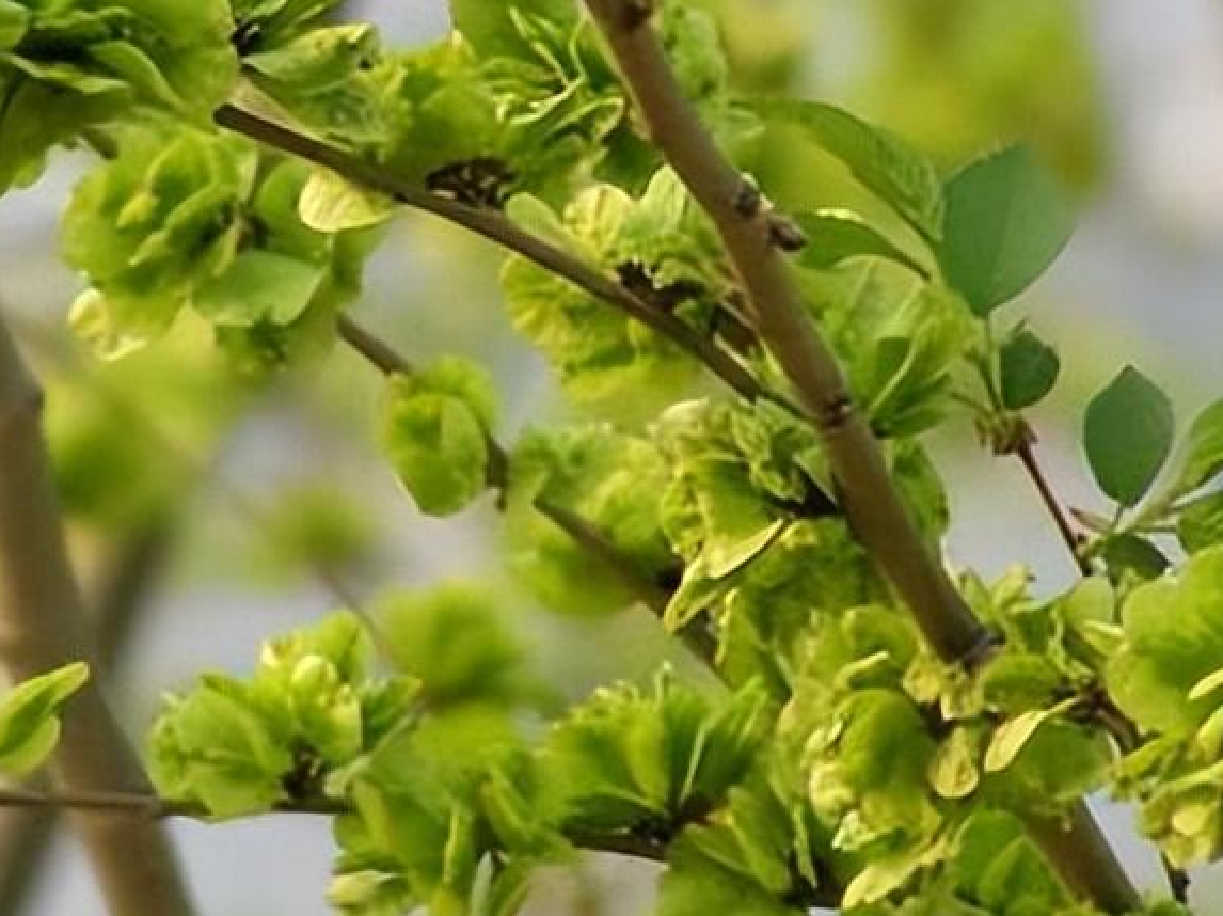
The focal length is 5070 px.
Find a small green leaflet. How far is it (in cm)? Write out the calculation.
Pixel: (876, 161)
Endpoints: (790, 101), (942, 220)
Apparent span = √((942 − 790)² + (220 − 101)²) = 193 px
Actual span ≈ 2.2 cm
Distance = focal length × actual span ÷ apparent span = 5070 × 2.2 ÷ 193 = 57.8 cm
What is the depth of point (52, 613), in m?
0.752
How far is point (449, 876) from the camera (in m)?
0.581
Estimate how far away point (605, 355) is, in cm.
60.1
